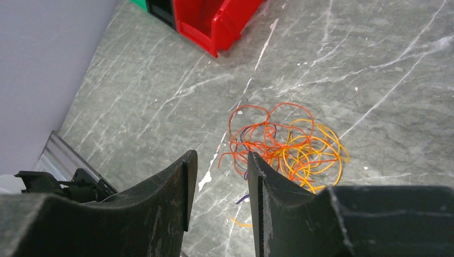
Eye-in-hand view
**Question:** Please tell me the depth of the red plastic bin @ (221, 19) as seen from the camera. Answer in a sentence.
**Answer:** The depth is 37.1 cm.

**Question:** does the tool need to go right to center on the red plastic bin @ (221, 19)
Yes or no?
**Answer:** no

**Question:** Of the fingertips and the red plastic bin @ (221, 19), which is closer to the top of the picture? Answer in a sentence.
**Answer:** The red plastic bin @ (221, 19) is nearer the top of the picture than the fingertips.

